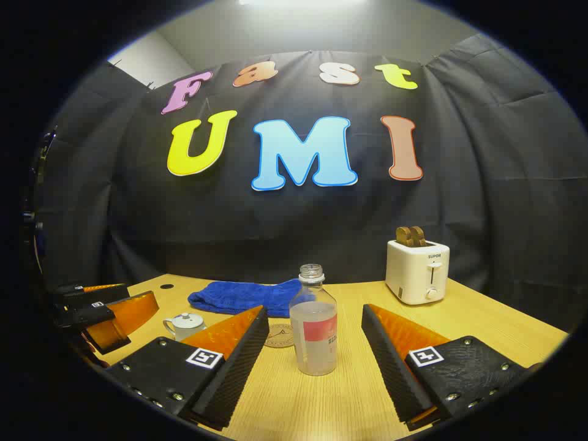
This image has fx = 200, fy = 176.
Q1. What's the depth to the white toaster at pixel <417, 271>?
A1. It's 14.3 inches away.

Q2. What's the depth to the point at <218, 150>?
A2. It's 28.1 inches away.

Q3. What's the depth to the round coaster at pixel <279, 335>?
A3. It's 12.5 inches away.

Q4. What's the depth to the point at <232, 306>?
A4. It's 17.5 inches away.

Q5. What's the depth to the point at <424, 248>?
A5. It's 14.7 inches away.

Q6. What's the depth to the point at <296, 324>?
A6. It's 7.7 inches away.

